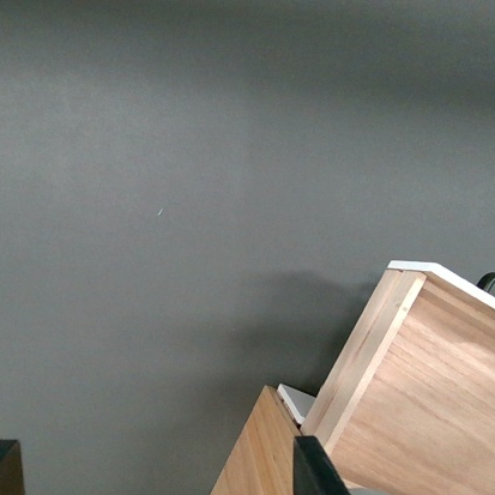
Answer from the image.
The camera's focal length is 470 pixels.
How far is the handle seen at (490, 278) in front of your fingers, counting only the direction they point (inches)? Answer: 11.3
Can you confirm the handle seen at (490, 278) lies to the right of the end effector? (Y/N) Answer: Y.
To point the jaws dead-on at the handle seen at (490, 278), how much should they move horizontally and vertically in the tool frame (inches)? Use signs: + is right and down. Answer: (11.9, -2.0)
